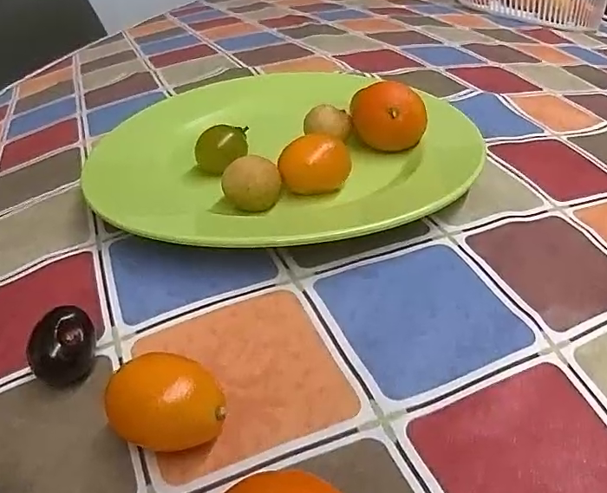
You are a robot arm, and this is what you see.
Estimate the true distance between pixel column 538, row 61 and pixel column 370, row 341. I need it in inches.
18.3 inches.
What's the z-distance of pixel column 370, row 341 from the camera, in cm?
19.0 centimeters.
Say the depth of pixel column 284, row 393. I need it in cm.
17.2 centimeters.
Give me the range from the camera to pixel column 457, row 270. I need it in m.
0.222 meters.
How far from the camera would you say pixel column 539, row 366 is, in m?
0.178 meters.
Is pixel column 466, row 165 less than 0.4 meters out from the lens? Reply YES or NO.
YES.
